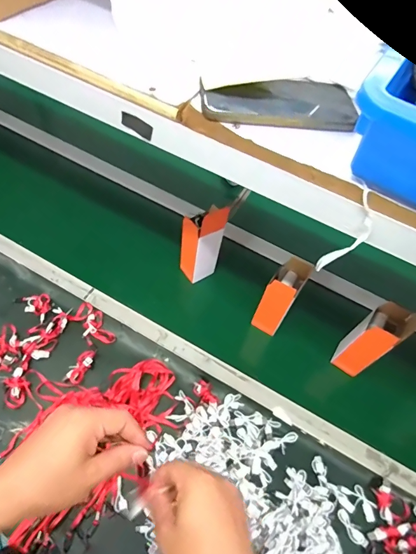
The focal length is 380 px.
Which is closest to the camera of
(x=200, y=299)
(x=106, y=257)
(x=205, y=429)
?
(x=205, y=429)

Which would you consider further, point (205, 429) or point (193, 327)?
point (193, 327)

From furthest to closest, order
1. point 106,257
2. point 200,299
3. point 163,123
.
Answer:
point 106,257
point 200,299
point 163,123

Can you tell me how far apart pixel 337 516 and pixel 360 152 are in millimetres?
652

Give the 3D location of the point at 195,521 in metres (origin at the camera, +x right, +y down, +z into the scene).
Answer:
(-0.011, 0.213, 0.329)

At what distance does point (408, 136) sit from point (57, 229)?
1.328 metres

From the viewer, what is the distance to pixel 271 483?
2.284 ft

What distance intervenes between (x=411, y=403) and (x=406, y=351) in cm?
12.7

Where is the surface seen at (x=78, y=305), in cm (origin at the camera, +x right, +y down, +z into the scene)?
(-29.2, 6.5, 85.5)

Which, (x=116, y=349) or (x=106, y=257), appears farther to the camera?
(x=106, y=257)

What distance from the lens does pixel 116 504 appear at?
2.143 ft

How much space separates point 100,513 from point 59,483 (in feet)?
1.279

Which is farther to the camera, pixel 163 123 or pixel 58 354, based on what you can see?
pixel 58 354

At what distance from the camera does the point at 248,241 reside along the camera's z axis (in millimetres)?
931

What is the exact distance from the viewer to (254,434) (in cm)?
72.0

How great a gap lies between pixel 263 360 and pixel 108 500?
0.473 m

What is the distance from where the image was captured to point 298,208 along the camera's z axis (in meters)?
0.390

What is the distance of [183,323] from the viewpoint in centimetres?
119.2

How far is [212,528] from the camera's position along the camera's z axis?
32.5 centimetres

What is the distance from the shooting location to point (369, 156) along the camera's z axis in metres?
0.315

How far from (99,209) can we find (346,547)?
1.177 m

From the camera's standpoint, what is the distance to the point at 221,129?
0.365m

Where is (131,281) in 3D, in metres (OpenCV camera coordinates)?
(-0.257, 0.014, 1.282)
